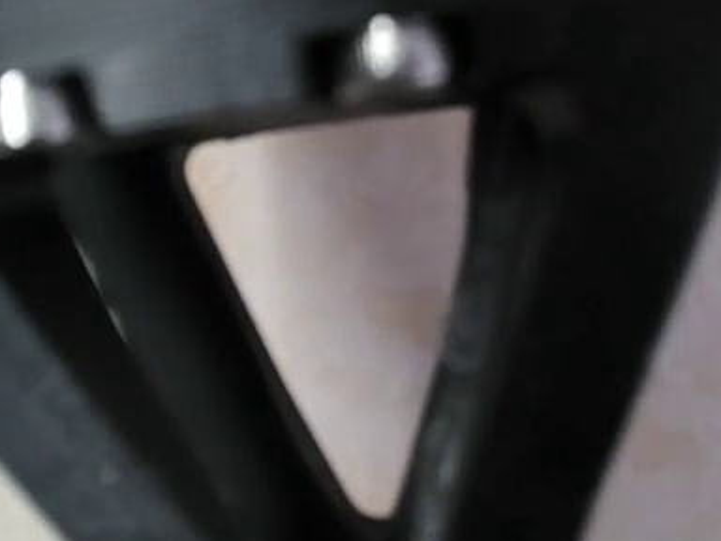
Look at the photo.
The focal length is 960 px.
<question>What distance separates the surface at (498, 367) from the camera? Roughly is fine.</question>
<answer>about 0.06 metres</answer>
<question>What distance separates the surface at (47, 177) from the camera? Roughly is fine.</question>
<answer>about 0.07 metres</answer>
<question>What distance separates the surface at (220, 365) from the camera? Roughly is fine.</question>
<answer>about 0.10 metres</answer>
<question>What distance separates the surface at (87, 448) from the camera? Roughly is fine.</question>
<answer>about 0.06 metres</answer>
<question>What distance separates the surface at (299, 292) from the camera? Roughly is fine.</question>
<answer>about 0.19 metres</answer>
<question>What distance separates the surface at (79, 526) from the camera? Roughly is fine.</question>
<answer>about 0.07 metres</answer>
